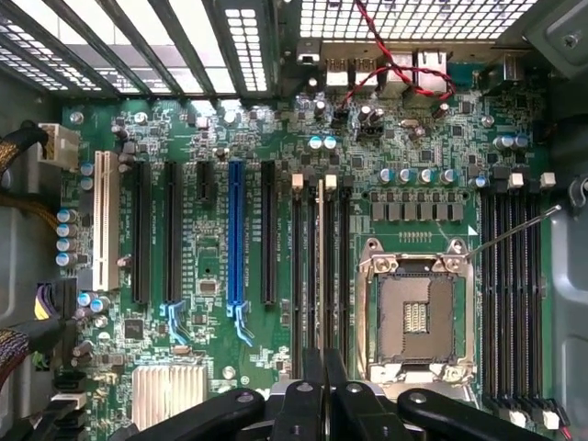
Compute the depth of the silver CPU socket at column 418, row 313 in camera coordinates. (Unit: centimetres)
23.5 centimetres or so.
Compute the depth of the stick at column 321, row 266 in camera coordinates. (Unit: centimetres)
22.8 centimetres or so.
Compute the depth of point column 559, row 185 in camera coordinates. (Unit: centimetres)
23.2 centimetres or so.
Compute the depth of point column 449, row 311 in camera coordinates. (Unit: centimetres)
23.5 centimetres or so.
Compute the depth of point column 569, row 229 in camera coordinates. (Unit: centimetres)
23.0 centimetres or so.
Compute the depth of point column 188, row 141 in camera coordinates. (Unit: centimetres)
23.7 centimetres or so.
